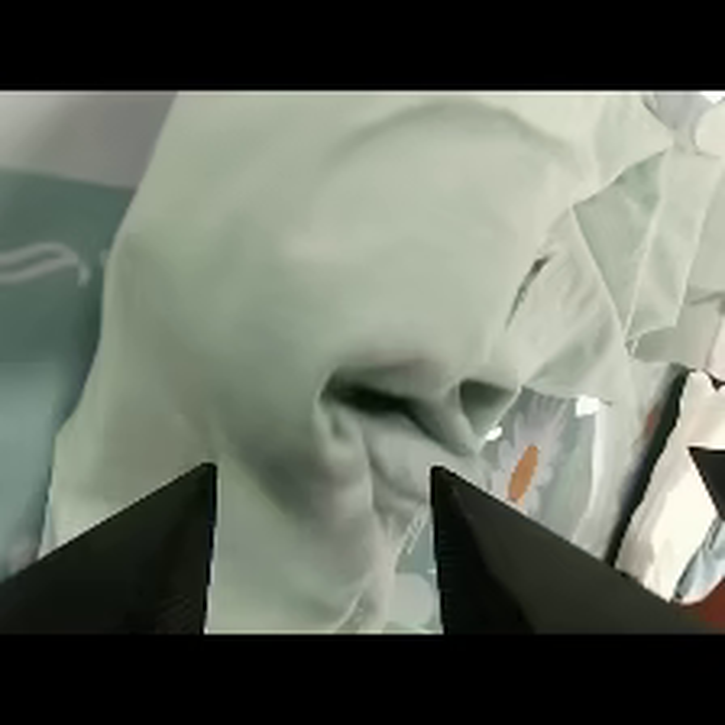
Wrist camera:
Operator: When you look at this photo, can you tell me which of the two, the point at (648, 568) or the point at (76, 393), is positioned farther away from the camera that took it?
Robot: the point at (648, 568)
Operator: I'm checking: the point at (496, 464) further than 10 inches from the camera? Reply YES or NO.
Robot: YES
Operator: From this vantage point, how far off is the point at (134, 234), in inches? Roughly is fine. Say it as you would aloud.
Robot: eight inches
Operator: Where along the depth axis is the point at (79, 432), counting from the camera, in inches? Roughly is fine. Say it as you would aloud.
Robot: eight inches
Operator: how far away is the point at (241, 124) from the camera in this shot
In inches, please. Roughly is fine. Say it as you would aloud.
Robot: nine inches
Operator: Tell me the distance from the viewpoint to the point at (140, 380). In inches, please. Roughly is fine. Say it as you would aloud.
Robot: eight inches
